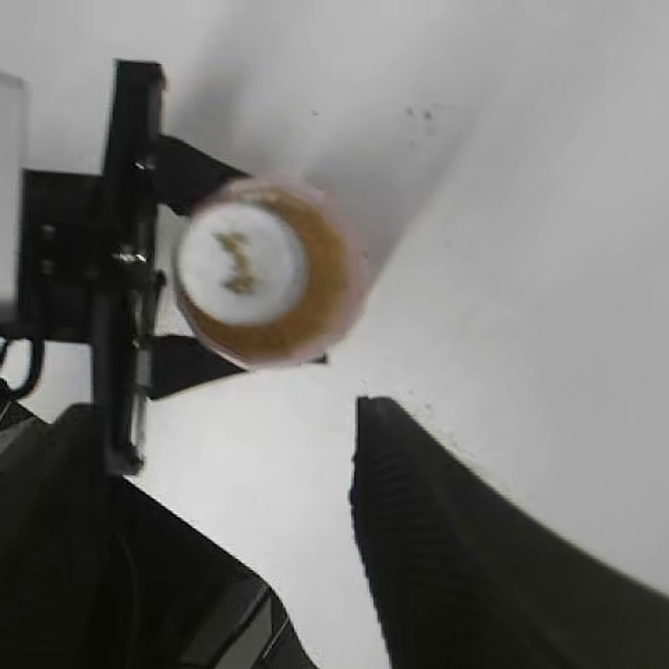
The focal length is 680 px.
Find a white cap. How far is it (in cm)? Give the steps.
Position in the image: (241, 268)
Opposite edges: (177, 263), (305, 263)
Apparent span = 305 − 177 = 128 px
Physical span ≈ 3.1 cm
Depth = focal length × physical span ÷ apparent span = 680 × 3.1 ÷ 128 = 16.5 cm
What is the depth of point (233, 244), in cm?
16.3
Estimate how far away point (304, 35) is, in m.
0.38
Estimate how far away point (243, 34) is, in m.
0.38
